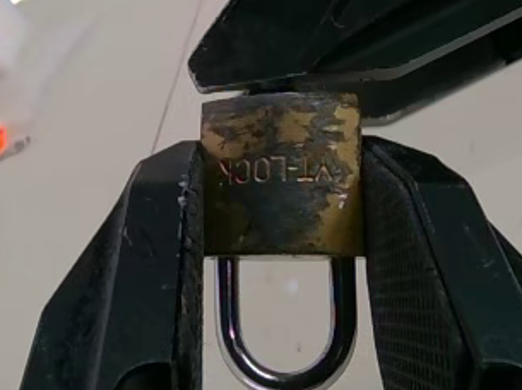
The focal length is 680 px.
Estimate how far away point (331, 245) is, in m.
0.091
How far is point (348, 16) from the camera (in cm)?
9.7
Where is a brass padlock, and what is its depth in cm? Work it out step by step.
Position in the image: (281, 153)
Edges: (280, 94), (283, 254)
Span in the image = √((283 - 280)² + (254 - 94)²) = 160 px
Physical span ≈ 2.2 cm
Depth = focal length · physical span / span in the image = 680 · 2.2 / 160 = 9.4 cm
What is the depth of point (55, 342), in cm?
6.2
